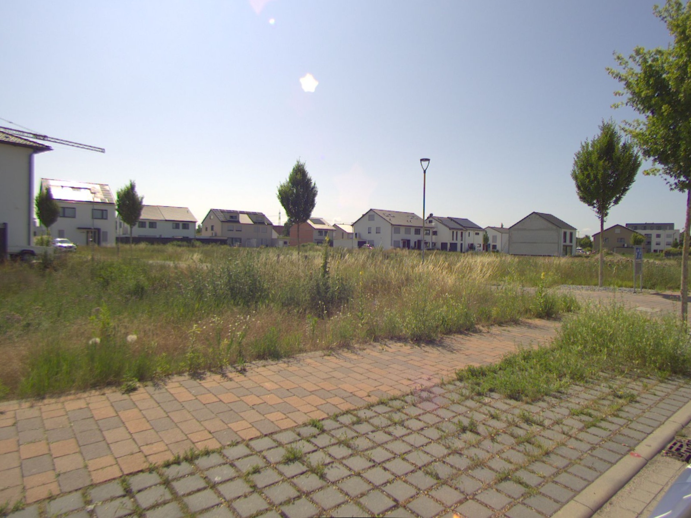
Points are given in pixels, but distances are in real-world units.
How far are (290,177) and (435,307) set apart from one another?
17287 millimetres

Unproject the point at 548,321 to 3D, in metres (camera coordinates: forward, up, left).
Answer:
(8.30, -1.18, -3.98)

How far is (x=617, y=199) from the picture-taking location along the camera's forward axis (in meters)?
15.6

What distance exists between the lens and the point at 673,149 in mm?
7465

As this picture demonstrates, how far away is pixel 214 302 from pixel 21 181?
76.1 feet

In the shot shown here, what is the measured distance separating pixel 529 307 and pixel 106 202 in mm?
62057

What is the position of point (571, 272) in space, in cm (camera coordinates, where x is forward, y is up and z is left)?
(1809, -56, -968)

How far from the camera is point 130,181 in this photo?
3397 cm

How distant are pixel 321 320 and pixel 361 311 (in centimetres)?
86

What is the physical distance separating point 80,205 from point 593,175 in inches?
2370

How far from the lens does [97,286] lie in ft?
50.1

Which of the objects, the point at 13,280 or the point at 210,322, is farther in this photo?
the point at 13,280

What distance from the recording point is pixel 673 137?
7357mm

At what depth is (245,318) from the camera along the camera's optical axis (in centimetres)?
674

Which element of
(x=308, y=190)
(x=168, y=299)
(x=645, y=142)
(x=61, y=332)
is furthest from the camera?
(x=308, y=190)

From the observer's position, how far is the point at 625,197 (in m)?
15.5

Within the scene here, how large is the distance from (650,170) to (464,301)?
174 inches

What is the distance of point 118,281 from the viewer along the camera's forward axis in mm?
15698

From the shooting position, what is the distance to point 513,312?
826 cm

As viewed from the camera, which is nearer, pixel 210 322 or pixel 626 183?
pixel 210 322

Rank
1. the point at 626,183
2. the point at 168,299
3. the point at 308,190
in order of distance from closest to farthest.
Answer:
the point at 168,299, the point at 626,183, the point at 308,190

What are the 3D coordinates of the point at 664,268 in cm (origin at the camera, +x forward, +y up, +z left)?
(1662, -37, -1262)

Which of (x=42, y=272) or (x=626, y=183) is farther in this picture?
(x=42, y=272)
